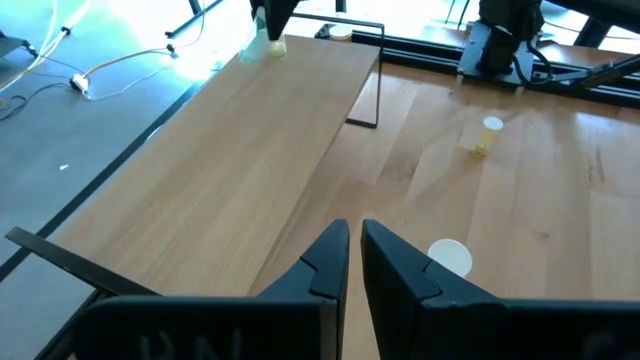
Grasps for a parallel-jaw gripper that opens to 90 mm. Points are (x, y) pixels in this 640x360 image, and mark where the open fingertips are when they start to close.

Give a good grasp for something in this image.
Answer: [[471, 133], [502, 143]]

